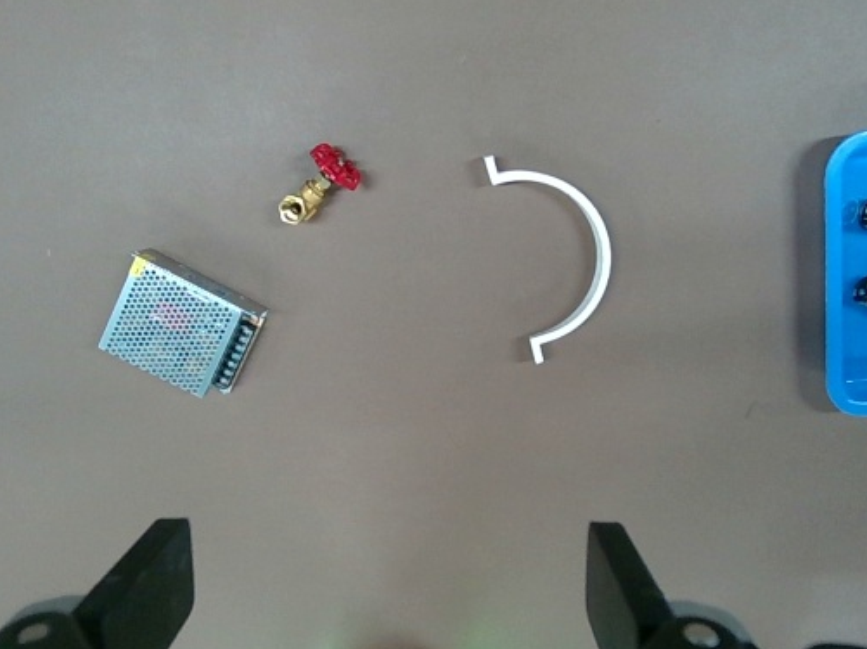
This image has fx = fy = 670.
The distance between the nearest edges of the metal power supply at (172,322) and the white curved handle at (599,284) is 0.236 m.
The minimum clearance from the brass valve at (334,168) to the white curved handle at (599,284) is 0.112 m.
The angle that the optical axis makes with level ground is 76 degrees.
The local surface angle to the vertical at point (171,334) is 87 degrees.
